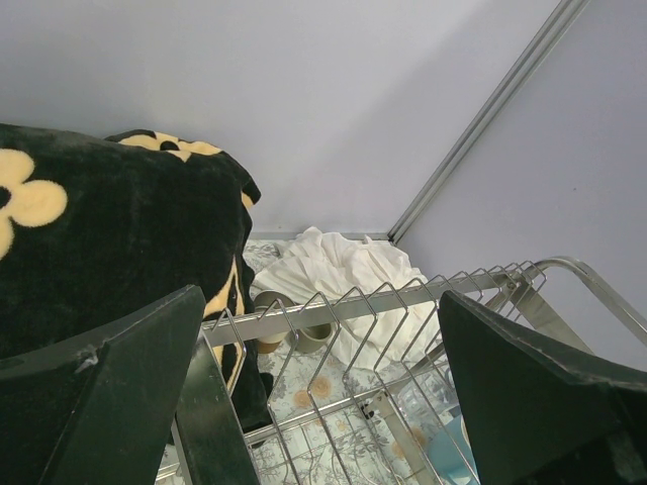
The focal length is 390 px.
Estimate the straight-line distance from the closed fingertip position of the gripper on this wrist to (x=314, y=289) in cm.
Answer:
58.6

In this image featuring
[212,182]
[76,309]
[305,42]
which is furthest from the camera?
[305,42]

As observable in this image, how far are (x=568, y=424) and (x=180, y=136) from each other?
2.109 feet

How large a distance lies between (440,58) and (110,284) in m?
0.65

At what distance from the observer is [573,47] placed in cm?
72.5

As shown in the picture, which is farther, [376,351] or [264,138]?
[376,351]

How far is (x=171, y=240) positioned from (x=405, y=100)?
1.774 feet

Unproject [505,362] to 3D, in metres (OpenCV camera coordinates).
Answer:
(0.043, 0.027, 0.094)

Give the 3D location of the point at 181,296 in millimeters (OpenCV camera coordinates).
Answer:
(-49, 16, 133)

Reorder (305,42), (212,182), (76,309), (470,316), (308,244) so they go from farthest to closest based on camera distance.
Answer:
(308,244) → (305,42) → (212,182) → (76,309) → (470,316)

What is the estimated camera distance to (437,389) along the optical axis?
2.367 feet

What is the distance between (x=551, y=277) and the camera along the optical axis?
0.78 m

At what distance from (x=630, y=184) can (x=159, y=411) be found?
0.81 meters

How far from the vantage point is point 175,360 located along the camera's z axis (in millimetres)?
125

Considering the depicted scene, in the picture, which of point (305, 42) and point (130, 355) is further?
point (305, 42)

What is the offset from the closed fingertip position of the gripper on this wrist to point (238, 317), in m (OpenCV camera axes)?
(-0.048, 0.022, 0.083)

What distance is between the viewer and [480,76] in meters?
0.79

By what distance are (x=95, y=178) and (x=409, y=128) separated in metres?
0.61

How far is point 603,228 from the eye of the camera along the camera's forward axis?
70.3 cm

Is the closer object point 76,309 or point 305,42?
point 76,309

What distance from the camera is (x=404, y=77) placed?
709mm

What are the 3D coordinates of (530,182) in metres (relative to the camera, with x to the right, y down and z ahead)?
(0.420, -0.136, 0.806)

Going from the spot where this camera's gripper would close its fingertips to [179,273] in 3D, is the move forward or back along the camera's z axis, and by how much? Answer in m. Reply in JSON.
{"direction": "forward", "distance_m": 0.258}

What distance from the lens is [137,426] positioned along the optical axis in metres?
0.10

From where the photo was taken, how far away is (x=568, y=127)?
0.74 m

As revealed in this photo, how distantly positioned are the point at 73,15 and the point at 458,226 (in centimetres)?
82.2

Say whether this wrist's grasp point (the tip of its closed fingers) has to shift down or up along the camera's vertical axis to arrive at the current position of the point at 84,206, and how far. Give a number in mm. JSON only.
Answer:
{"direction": "up", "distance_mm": 58}
